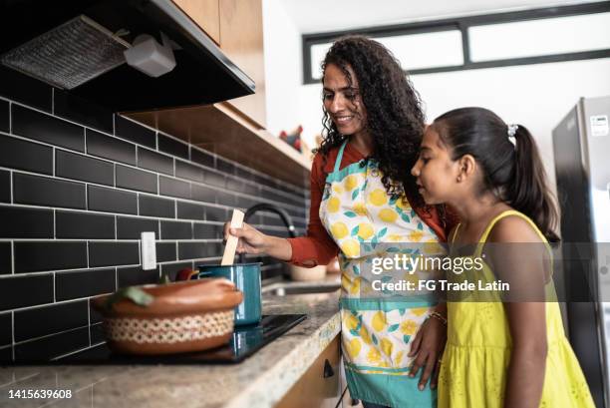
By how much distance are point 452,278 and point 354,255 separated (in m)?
0.22

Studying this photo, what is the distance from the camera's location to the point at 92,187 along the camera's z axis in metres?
1.13

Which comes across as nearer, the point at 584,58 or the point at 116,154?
the point at 116,154

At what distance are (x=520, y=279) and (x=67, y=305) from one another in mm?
877

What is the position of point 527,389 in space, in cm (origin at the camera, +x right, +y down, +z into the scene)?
(39, 33, 91)

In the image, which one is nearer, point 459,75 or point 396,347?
point 396,347

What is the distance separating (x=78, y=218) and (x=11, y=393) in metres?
0.48

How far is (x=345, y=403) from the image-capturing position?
1.41 metres

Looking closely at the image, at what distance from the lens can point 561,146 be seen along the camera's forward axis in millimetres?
2969

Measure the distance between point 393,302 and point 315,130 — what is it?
2.80m

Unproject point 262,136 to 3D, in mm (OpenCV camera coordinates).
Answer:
(-129, -206, 1573)

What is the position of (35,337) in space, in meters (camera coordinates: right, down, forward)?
(-0.50, 0.25, 0.96)

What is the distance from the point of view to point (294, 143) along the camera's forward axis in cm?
220

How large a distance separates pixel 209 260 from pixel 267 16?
1.73 m

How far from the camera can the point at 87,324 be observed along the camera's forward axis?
1.10m

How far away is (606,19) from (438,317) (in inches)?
130

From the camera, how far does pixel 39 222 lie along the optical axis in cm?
97

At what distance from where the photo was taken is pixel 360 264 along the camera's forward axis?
119 cm

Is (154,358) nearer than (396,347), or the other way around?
(154,358)

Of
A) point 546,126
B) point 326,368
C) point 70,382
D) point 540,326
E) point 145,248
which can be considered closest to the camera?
point 70,382

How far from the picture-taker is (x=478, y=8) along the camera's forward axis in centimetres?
358

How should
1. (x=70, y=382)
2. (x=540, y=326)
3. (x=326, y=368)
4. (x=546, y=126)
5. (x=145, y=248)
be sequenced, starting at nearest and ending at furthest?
1. (x=70, y=382)
2. (x=540, y=326)
3. (x=326, y=368)
4. (x=145, y=248)
5. (x=546, y=126)

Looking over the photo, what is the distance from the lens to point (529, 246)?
94 cm
